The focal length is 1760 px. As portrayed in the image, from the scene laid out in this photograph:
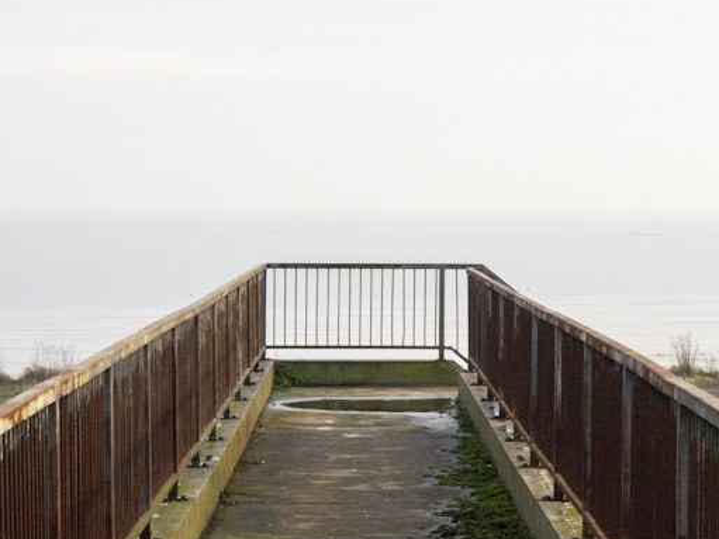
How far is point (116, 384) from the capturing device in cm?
827

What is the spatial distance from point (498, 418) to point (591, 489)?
6377 millimetres

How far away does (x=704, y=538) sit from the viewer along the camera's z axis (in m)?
6.27

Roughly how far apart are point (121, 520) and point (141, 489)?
73 cm

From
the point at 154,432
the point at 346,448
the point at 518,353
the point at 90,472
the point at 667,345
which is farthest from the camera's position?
the point at 667,345

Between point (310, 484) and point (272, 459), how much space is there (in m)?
1.42

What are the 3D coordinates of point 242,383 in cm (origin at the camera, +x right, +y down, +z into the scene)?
(-115, 113, 1742)

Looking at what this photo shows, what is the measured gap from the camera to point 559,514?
404 inches

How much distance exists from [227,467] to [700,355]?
36.3 metres

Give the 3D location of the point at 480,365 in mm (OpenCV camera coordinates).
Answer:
(1230, 973, 17898)

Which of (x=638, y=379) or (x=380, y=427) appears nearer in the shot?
(x=638, y=379)

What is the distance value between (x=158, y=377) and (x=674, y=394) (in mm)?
4081

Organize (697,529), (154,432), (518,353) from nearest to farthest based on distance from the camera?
(697,529) < (154,432) < (518,353)

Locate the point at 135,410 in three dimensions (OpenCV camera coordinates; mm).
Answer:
(-1145, 721, 9015)

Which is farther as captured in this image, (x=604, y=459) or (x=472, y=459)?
(x=472, y=459)

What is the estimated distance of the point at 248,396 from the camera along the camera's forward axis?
56.5 ft

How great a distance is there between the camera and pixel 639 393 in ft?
24.9

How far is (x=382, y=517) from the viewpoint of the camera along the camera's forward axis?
12.2 m

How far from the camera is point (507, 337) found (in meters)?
14.4

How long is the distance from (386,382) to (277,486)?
8712 mm

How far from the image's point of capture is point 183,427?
11.5 m

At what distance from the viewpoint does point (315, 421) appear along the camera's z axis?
58.5ft

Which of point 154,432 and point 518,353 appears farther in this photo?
point 518,353
